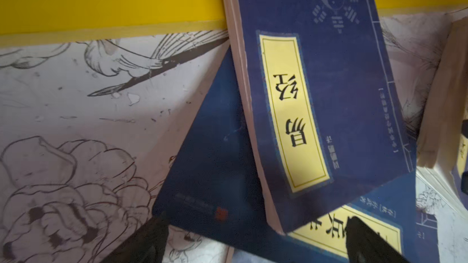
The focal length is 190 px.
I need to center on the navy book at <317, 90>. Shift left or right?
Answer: Right
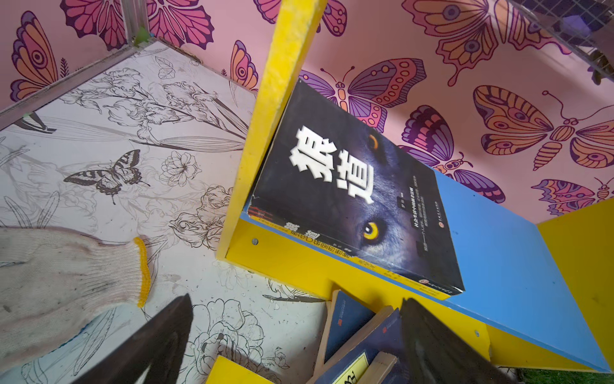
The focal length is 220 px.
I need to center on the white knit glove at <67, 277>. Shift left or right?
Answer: Left
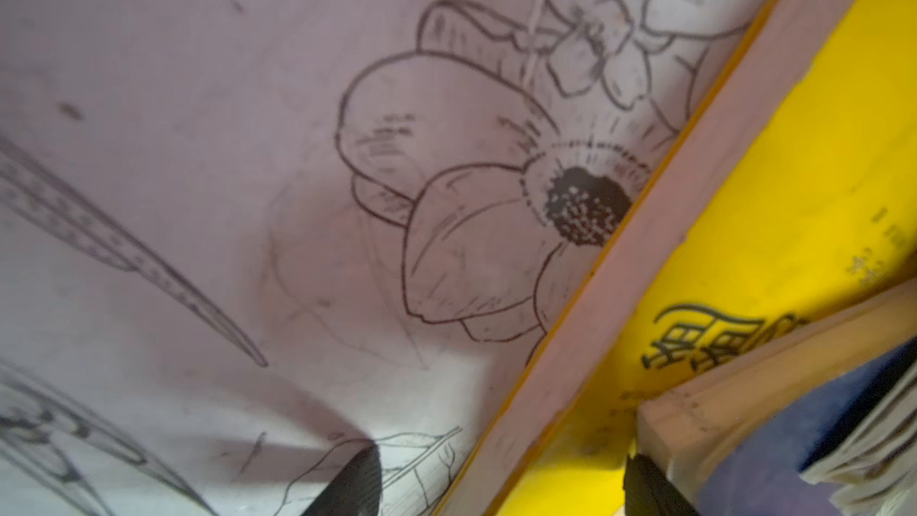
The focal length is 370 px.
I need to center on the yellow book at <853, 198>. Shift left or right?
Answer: Right
